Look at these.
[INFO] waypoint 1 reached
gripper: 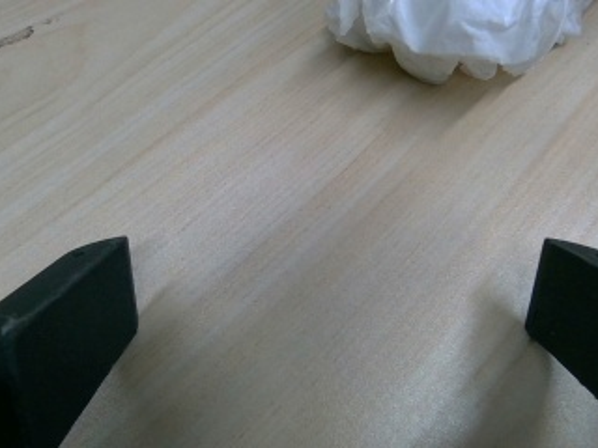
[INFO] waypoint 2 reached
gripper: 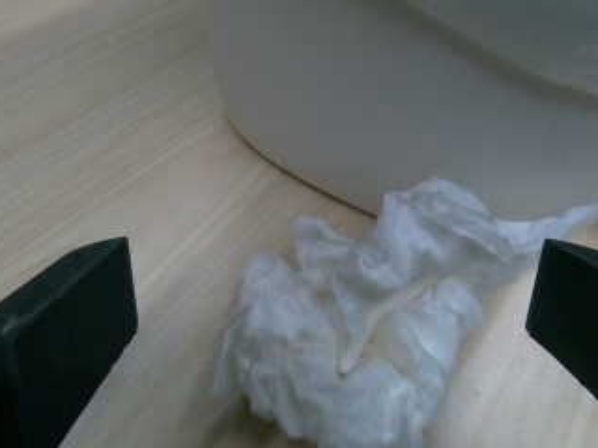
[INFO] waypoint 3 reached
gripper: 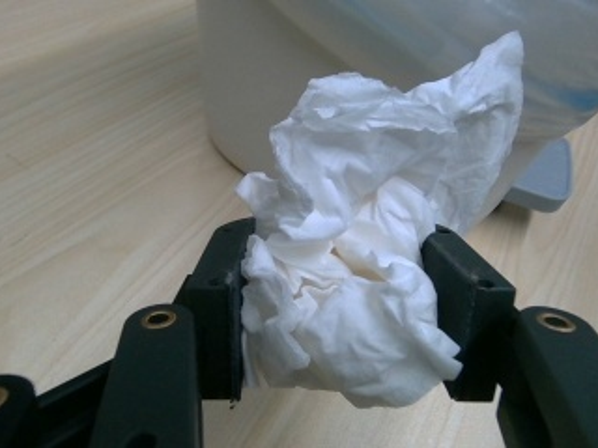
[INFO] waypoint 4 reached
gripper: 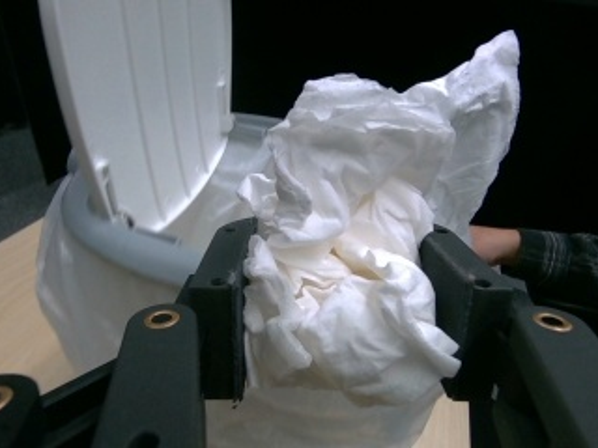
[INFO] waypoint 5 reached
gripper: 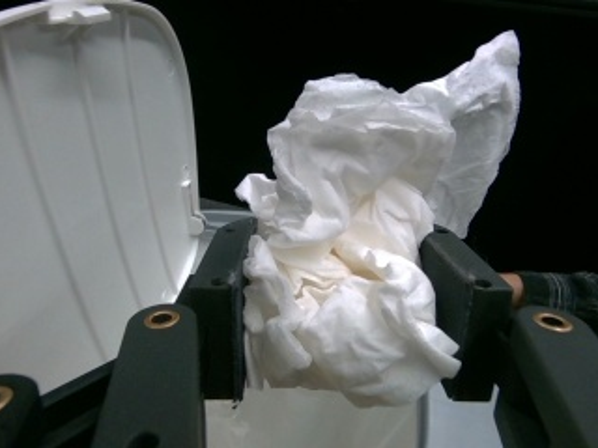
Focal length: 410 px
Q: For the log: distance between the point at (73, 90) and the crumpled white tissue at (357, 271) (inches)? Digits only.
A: 4.5
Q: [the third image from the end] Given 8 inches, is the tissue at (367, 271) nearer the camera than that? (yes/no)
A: yes
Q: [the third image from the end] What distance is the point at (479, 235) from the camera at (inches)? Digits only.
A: 9.0
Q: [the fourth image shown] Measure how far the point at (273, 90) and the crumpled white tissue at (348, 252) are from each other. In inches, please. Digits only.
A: 45.6
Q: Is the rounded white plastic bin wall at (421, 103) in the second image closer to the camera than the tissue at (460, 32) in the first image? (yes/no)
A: no
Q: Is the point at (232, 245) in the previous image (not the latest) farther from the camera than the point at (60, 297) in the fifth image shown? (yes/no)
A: no
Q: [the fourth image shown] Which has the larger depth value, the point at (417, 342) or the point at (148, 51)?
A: point at (148, 51)
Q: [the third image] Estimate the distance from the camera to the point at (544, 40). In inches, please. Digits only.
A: 4.8
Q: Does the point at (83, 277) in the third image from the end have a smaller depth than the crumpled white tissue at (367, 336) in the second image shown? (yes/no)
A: no
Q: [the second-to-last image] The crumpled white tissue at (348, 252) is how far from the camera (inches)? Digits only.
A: 3.5
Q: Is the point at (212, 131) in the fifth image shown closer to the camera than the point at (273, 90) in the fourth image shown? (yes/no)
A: no
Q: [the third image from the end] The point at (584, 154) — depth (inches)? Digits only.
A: 11.7
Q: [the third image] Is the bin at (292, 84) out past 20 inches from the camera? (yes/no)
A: no
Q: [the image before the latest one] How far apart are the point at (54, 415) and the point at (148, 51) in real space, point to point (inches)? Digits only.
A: 6.9
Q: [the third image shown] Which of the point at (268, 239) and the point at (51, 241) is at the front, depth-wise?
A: point at (268, 239)
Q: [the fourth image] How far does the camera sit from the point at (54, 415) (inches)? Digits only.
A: 2.4
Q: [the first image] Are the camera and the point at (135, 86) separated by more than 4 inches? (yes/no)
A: yes
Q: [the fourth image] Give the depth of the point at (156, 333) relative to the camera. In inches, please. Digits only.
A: 2.6
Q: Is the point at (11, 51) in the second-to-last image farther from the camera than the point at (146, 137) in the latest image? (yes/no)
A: yes
